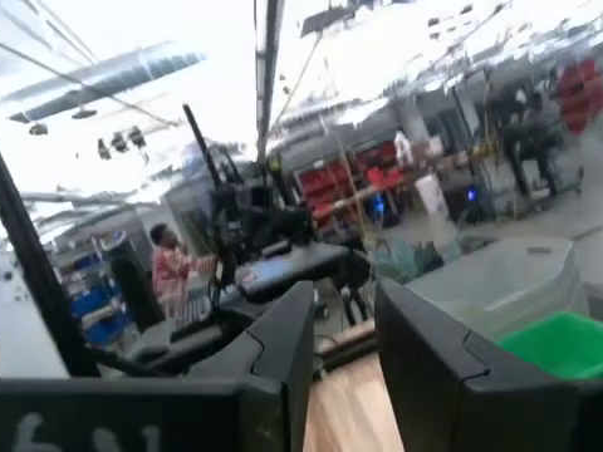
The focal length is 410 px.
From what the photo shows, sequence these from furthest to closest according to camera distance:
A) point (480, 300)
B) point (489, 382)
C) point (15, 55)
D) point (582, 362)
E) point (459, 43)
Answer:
point (459, 43), point (15, 55), point (480, 300), point (582, 362), point (489, 382)

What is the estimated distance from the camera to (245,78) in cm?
398.1

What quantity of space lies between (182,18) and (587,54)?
13.197 ft

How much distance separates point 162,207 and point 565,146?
4.138 meters

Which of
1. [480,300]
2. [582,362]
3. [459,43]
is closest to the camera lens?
[582,362]

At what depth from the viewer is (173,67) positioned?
383.0cm

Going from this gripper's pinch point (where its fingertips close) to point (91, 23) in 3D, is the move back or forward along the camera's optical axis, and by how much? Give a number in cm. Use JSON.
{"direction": "forward", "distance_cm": 325.3}

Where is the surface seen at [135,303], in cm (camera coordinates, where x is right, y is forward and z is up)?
(-71.8, 174.2, -33.4)

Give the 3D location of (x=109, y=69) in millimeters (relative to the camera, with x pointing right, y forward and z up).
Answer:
(-1772, 3726, 1446)

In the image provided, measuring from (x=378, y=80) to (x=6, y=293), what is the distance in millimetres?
3849

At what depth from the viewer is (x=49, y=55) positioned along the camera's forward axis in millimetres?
3449

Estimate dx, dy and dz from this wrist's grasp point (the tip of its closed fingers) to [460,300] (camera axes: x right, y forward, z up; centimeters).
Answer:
(23.7, 51.8, -9.8)

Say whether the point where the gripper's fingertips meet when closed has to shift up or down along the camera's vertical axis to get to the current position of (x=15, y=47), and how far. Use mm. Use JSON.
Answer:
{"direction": "up", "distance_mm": 1481}

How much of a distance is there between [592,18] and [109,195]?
16.686 ft

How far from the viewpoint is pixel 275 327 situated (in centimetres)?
7.6

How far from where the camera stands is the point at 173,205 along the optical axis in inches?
156.37

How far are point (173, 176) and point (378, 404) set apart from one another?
3.691 meters

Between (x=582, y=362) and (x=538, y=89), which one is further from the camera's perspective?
(x=538, y=89)

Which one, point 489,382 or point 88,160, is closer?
point 489,382

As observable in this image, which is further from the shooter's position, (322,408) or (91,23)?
(91,23)

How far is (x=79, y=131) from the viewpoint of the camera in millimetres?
3861

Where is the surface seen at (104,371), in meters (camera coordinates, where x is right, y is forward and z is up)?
(-0.349, 0.715, -0.258)

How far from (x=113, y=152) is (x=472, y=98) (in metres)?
3.641

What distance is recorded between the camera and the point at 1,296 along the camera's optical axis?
10.550 ft

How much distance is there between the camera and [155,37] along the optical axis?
3.644 m

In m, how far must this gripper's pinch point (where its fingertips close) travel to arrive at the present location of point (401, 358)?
0.028

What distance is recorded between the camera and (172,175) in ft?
13.081
